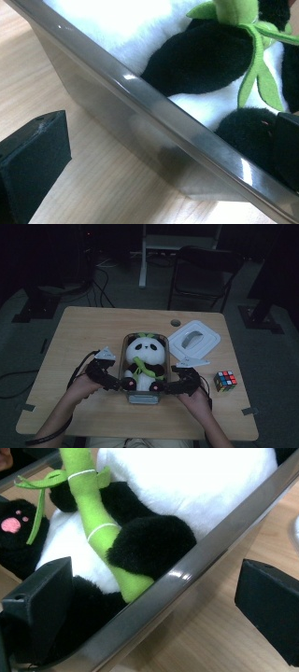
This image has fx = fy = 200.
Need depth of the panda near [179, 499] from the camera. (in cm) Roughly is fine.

12 cm

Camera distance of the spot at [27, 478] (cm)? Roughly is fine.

16 cm

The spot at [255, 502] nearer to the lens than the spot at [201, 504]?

yes

